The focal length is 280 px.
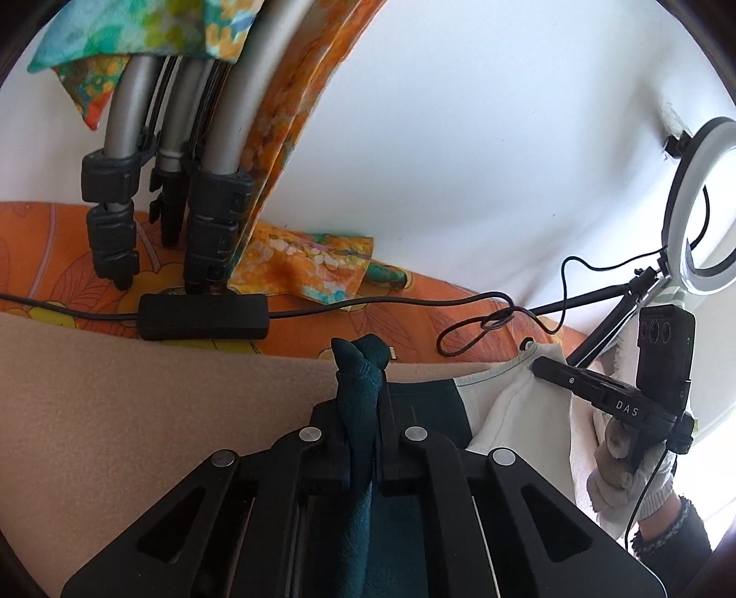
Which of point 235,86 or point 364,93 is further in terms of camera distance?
point 364,93

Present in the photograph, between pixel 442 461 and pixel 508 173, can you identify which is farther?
pixel 508 173

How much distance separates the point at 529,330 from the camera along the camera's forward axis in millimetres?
345

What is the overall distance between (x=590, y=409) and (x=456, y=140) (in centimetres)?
42.1

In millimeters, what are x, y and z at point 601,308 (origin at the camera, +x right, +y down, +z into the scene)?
(581, 6, 509)

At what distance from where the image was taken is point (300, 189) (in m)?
0.176

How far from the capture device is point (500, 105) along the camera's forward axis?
139 mm

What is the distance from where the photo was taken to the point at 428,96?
0.135 meters

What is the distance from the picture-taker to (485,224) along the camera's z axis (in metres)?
0.237

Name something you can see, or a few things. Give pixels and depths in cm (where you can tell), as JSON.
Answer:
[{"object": "ring light", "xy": [704, 203]}, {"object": "beige blanket", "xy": [138, 414], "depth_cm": 8.8}, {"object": "black cable box", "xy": [203, 318]}]

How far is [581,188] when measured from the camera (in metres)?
0.207

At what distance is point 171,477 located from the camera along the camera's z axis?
81 mm

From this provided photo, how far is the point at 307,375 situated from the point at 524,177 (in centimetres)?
22.6

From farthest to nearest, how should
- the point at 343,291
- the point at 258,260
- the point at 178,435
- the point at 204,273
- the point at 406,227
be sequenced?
the point at 406,227
the point at 343,291
the point at 258,260
the point at 204,273
the point at 178,435

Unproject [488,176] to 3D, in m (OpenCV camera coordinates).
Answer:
(0.100, -0.102, 0.192)

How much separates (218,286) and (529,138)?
238 millimetres

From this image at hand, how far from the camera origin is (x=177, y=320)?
0.118 meters

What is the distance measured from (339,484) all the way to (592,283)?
53.6 centimetres
